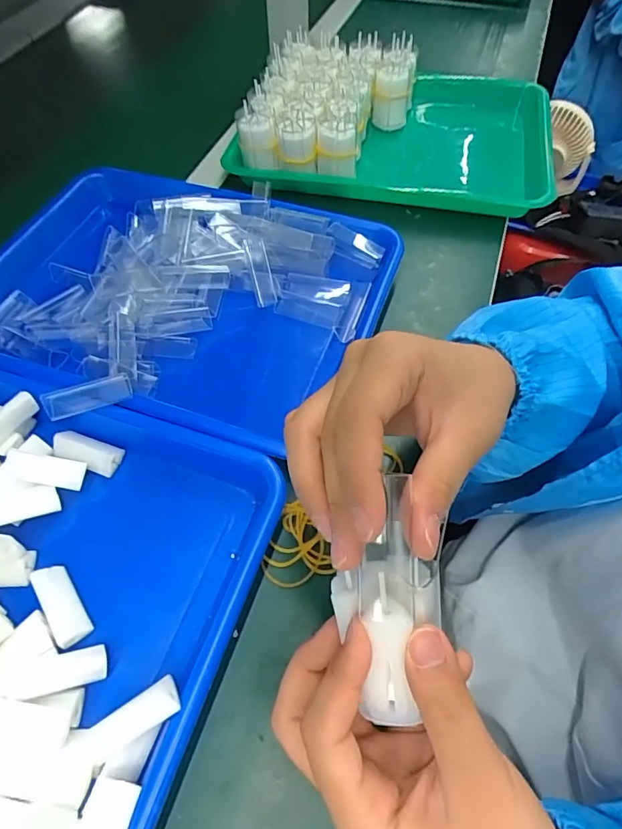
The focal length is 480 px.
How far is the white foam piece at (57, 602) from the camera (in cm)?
28.1
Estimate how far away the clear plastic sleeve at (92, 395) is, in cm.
33.5
